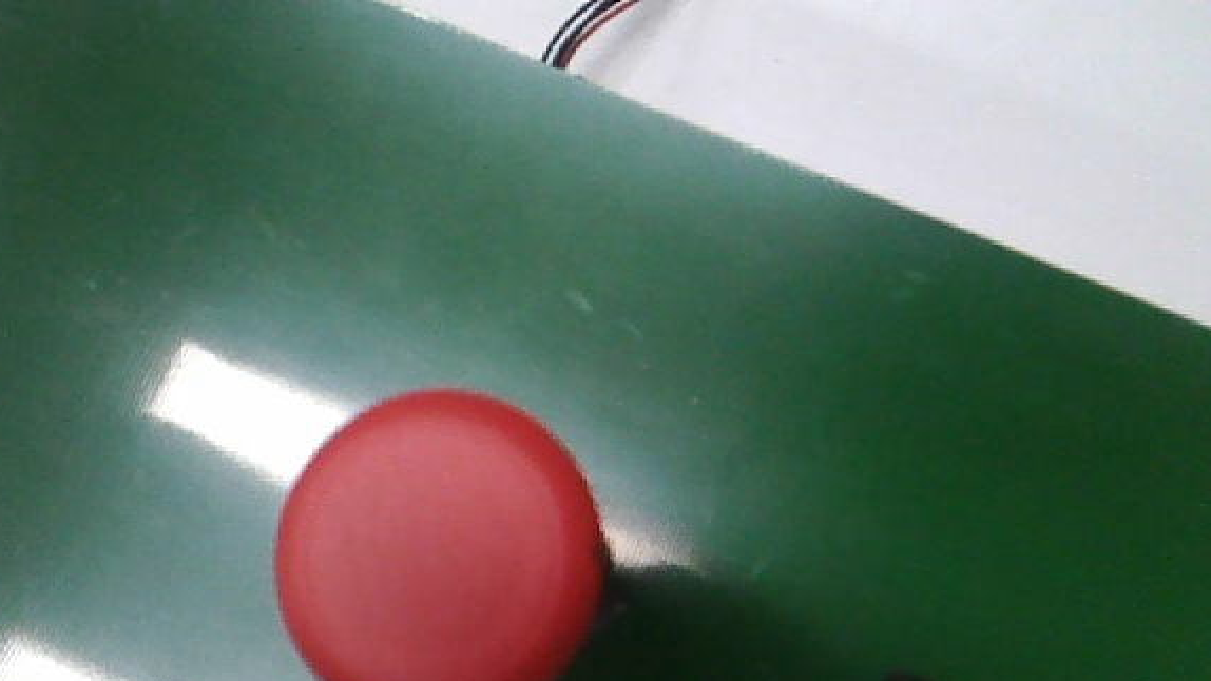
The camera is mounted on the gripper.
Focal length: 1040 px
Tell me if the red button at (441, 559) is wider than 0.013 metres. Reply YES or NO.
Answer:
YES
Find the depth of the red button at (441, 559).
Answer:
It's roughly 0.092 metres from the lens.
